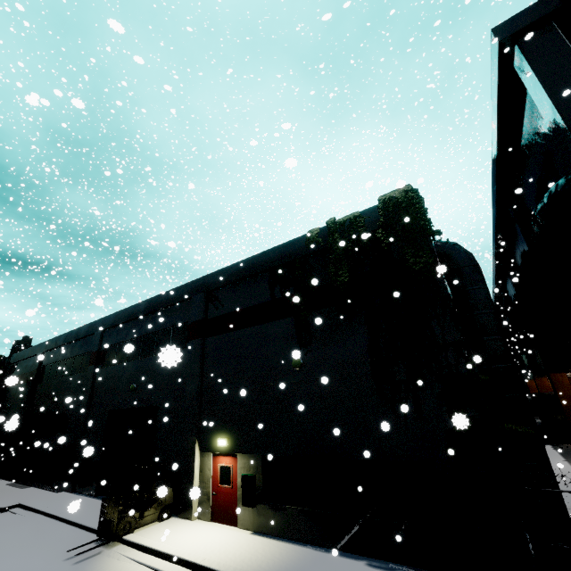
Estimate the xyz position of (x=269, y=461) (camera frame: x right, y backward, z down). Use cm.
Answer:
(-59, -1073, 662)

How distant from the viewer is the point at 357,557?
8.12m

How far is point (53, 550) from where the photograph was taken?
1040 cm

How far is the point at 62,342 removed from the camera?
2425 cm

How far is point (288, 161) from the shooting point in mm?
3131

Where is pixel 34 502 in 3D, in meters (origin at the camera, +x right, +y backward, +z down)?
(-13.75, -15.62, 11.89)

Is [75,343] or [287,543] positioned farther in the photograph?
[75,343]

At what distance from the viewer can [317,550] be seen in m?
8.65

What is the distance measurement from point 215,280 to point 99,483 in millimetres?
13458

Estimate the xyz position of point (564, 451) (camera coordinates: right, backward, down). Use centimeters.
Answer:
(1932, -1978, 1153)

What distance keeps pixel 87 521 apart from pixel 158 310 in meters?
10.1

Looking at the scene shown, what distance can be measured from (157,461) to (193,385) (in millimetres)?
4208

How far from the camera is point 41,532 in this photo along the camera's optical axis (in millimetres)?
12195

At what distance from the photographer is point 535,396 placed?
24641 millimetres

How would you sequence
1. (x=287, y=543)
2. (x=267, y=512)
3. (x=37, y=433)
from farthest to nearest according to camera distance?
(x=37, y=433) > (x=267, y=512) > (x=287, y=543)

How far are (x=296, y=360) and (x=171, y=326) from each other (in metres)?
8.97

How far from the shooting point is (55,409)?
21891 mm

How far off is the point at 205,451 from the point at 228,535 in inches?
128

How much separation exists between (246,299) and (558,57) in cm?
1369

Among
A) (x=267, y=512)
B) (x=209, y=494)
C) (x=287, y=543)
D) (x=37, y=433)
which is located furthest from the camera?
(x=37, y=433)

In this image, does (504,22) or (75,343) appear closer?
(504,22)

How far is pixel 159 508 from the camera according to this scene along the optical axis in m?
11.7

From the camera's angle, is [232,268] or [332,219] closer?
[332,219]
